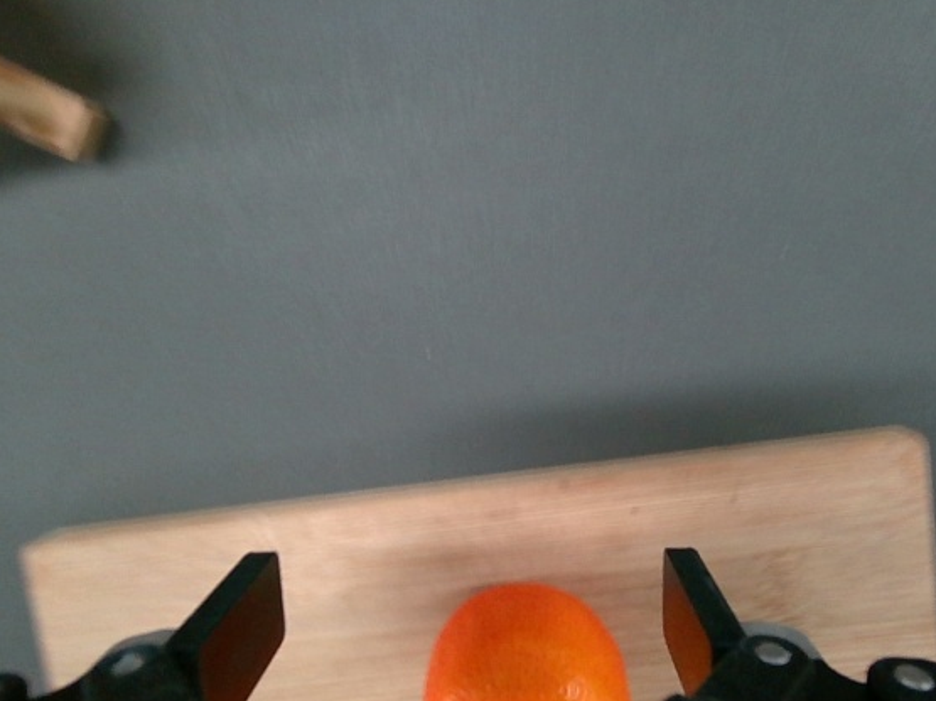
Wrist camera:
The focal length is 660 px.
If the goal is alignment with the orange at column 523, row 666, is the correct sideways move for the gripper right or left?
Answer:
right
I need the wooden cutting board at column 812, row 531 at the orange at column 523, row 666. Do I move it left or right in the picture?
Answer:
left
Compared to the orange at column 523, row 666, is the wooden cutting board at column 812, row 531 down or up on screen?
Answer:
up
Would the fingertips end up short of the wooden cutting board at column 812, row 531 if the gripper moved forward exactly 5 cm?
Answer:
yes
